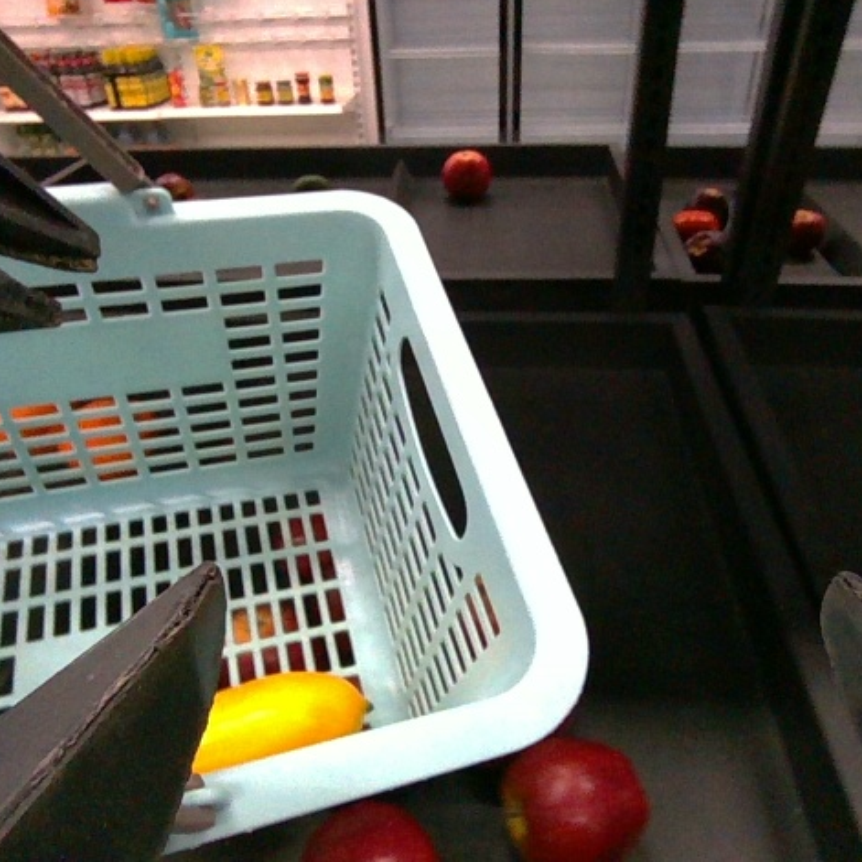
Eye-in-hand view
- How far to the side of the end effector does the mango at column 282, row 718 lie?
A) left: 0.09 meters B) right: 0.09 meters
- A
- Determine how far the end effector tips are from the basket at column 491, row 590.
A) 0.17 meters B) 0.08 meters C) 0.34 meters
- A
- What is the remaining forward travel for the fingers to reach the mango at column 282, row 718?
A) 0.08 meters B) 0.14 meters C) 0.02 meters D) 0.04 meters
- B
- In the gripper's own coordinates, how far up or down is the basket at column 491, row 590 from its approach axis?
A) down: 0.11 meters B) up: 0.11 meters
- A
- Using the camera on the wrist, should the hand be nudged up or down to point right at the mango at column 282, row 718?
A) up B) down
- B
